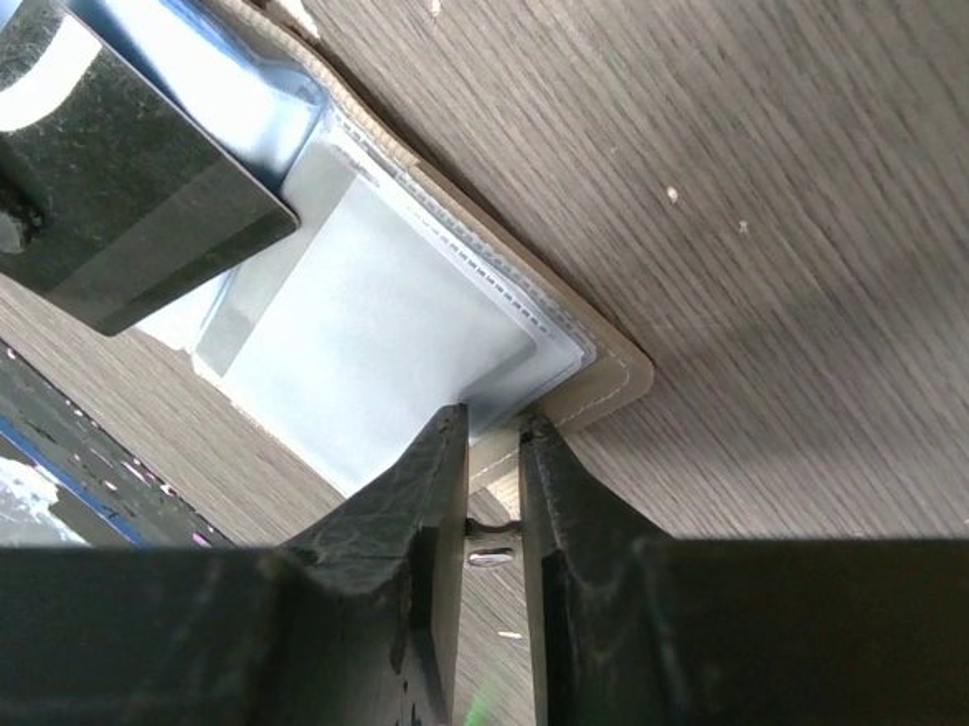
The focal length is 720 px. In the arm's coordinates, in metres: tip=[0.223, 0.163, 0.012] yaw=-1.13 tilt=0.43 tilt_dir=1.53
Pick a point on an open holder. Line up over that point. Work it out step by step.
Open holder: at (359, 314)
Spot straight below the gripper: (492, 425)
Gap right in the image ≈ -0.028 m
Gap up in the image ≈ 0.023 m
Image right, in the arm's axes = (cos(yaw), sin(yaw)) = (cos(-1.13), sin(-1.13)) = (0.427, -0.904)
Image up, in the arm's axes = (-sin(yaw), cos(yaw)) = (0.904, 0.427)
Move = gap right · image right + gap up · image up = -0.028 · (0.427, -0.904) + 0.023 · (0.904, 0.427) = (0.009, 0.035) m
Target = tip + move = (0.223, 0.163) + (0.009, 0.035) = (0.232, 0.198) m
Length of the move = √(0.009² + 0.035²) = 0.036 m
Already lined up (within 0.02 m)? 0.036 ≥ 0.02, so no
